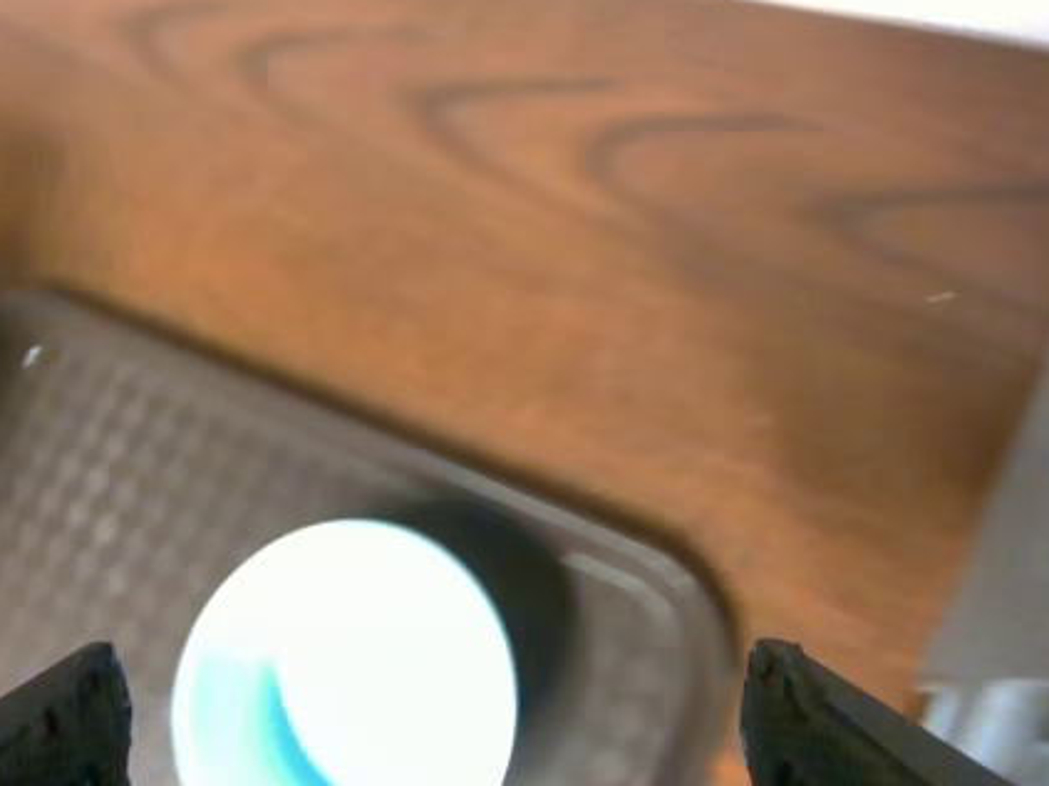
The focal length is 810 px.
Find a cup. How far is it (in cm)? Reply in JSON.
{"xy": [353, 693], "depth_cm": 31.8}
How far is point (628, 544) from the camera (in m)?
0.313
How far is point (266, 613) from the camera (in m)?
0.318
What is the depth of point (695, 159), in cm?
35.9
